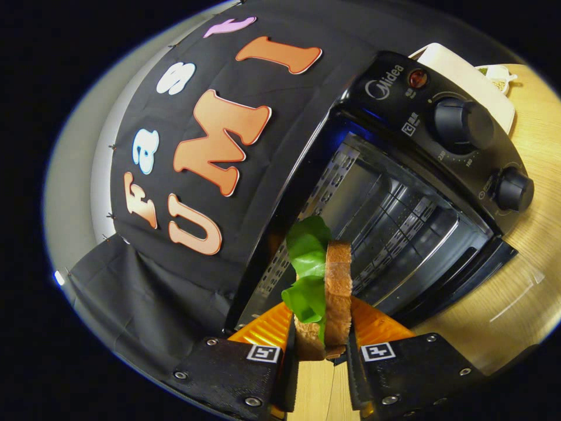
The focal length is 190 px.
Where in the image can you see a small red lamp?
(417, 78)

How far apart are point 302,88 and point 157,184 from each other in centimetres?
71.5

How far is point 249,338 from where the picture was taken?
7.7cm

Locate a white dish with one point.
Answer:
(465,72)

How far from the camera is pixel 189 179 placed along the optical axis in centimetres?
66.9

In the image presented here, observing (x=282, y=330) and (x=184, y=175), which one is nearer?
(x=282, y=330)

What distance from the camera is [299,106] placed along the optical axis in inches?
18.92

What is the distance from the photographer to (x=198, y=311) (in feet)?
2.601

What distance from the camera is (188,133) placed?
59.2 centimetres

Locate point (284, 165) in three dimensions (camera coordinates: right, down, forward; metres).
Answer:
(0.009, -0.157, 0.567)

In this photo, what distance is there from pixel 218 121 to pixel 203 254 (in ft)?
2.090

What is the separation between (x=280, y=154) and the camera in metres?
0.556

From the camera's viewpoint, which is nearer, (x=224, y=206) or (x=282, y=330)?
(x=282, y=330)

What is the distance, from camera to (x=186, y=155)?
631 millimetres

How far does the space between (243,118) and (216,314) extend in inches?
38.76

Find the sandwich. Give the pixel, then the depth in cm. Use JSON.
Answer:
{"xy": [329, 295], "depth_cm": 9.2}

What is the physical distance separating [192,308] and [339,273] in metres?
1.008

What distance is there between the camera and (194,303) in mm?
815

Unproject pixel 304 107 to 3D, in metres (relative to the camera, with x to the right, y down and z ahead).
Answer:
(0.053, -0.343, 0.478)

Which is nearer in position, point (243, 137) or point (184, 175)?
point (243, 137)

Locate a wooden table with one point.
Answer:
(547,245)

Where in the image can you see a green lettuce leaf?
[306,265]

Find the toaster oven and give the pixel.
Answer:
[407,193]
